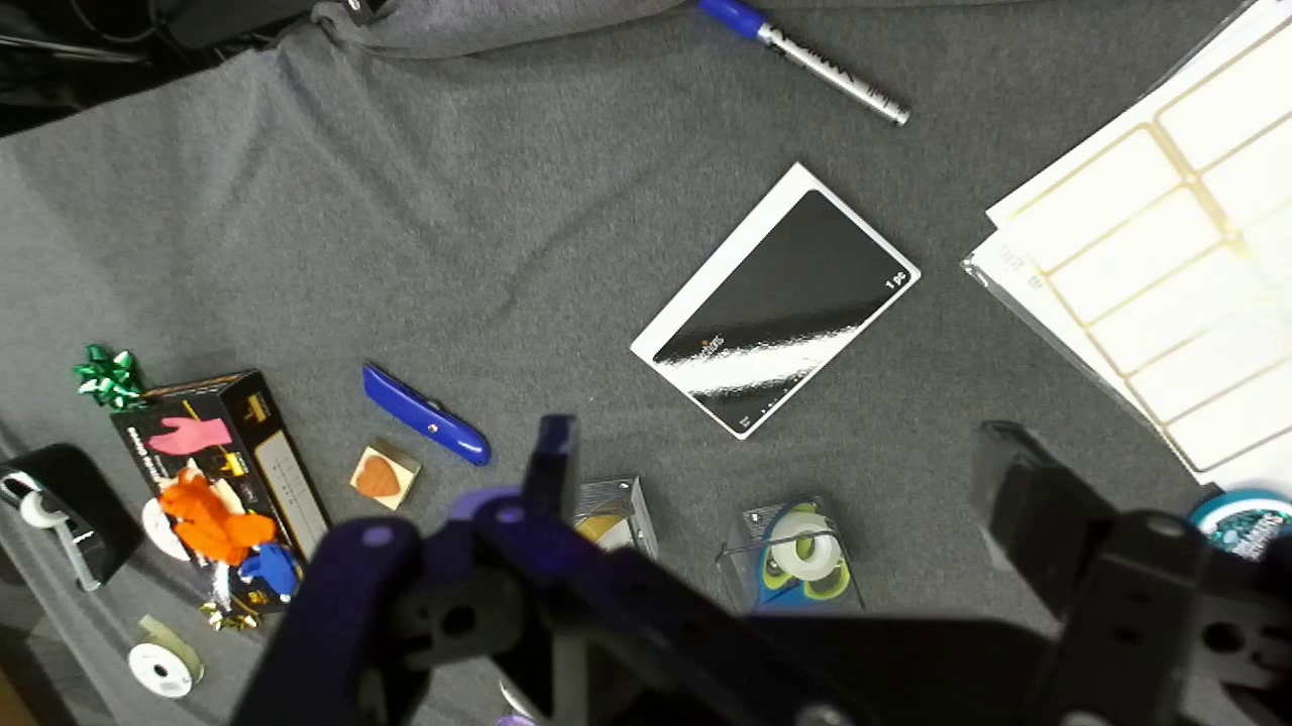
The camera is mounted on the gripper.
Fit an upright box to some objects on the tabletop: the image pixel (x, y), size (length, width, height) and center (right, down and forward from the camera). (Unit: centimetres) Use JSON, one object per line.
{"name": "ribbon spool", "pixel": [825, 553], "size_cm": [5.3, 4.2, 5.8], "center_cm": [13.6, 14.4, 62.5]}

